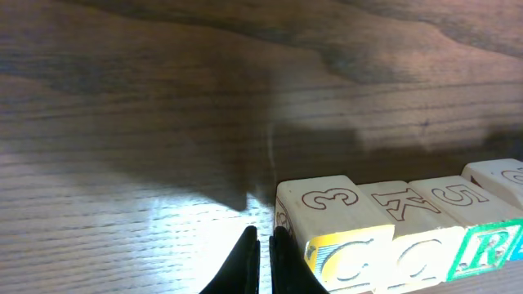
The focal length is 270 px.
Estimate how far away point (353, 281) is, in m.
0.089
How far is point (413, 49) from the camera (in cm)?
9.2
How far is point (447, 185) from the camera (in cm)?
11.4
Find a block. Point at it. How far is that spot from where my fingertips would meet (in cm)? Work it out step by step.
Where the fingertips would meet: at (260, 241), depth ≈ 9.5 cm
Block: at (341, 229), depth ≈ 8.0 cm
Forward = object depth - fingertip depth = 8.0 - 9.5 = -1.5 cm
Right of the fingertips ≈ 2.5 cm
Down from the fingertips ≈ -0.9 cm
Straight-line distance = sqrt(forward^2 + right^2 + down^2) = sqrt((-1.5)^2 + 2.5^2 + (-0.9)^2) = 3.1 cm
